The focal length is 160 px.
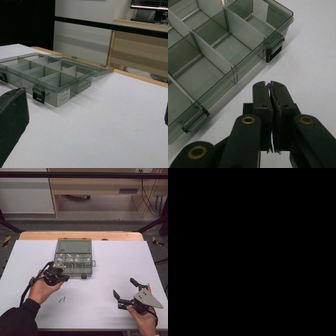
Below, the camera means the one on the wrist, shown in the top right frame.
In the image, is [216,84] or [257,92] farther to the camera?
[216,84]

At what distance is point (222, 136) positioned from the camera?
0.166m

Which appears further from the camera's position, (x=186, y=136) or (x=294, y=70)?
(x=294, y=70)

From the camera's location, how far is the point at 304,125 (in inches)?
2.65

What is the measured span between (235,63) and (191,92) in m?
0.063

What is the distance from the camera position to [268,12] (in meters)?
0.206

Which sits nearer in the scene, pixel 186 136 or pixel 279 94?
pixel 279 94

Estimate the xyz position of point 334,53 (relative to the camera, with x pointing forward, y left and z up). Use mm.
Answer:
(213, -111, 41)

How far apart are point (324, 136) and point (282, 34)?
15.2 centimetres

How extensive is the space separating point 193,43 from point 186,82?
4.6cm

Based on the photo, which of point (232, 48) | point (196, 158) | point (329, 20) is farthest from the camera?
point (329, 20)

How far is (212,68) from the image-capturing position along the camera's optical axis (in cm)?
19.6

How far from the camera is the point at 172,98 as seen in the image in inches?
7.03

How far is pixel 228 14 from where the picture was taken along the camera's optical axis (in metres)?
0.185

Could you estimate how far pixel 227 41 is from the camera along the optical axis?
21.3cm

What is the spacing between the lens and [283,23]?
175 mm

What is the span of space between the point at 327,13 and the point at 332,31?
0.111 feet

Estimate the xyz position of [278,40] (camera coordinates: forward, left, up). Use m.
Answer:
(0.179, -0.030, 0.049)

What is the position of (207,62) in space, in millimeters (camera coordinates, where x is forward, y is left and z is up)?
(199, 55, 27)

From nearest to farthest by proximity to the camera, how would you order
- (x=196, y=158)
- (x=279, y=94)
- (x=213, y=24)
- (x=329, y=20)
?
1. (x=196, y=158)
2. (x=279, y=94)
3. (x=213, y=24)
4. (x=329, y=20)

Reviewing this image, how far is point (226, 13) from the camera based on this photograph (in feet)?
0.609

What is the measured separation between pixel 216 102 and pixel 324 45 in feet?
0.531
